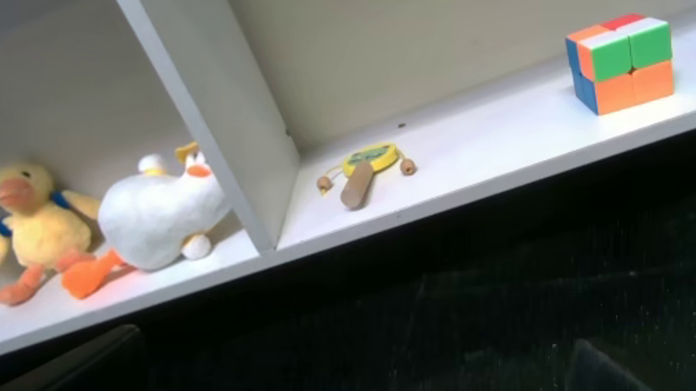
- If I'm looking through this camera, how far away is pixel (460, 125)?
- 40.1 cm
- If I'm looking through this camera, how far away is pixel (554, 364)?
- 26.2 cm
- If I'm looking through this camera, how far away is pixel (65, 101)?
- 44.8 cm
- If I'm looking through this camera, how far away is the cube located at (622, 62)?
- 29.9 cm
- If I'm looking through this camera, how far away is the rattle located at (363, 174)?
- 36.2 cm
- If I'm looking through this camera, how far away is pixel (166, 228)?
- 34.9 cm
